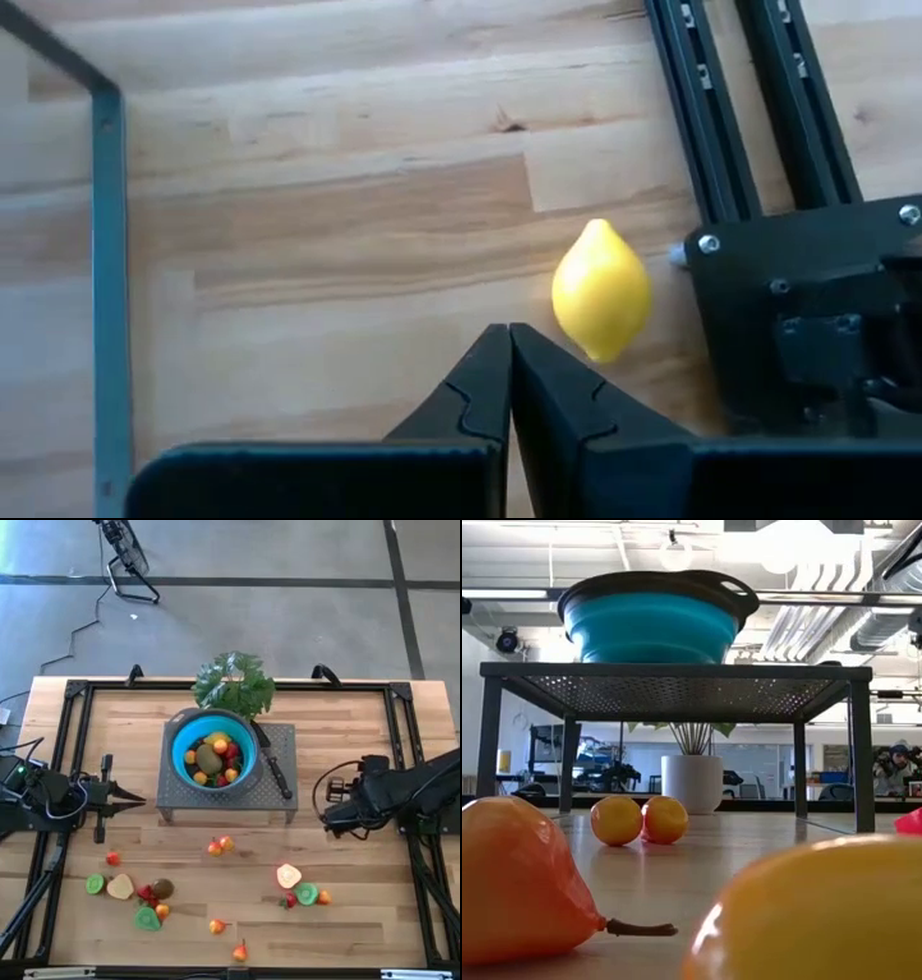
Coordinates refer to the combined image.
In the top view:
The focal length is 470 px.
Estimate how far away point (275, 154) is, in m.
0.24
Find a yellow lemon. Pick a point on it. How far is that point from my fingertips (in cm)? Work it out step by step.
Where the fingertips would meet: pixel (515, 338), depth ≈ 10.9 cm
Yellow lemon: pixel (601, 289), depth ≈ 19.9 cm
Ahead = object depth - fingertip depth = 19.9 - 10.9 = 9.0 cm
Right of the fingertips ≈ 4.6 cm
Down from the fingertips ≈ -0.6 cm
Straight-line distance = √(ahead² + right² + down²) = √(9.0² + 4.6² + (-0.6)²) = 10.1 cm
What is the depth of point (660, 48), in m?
0.26
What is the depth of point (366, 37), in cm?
25.4
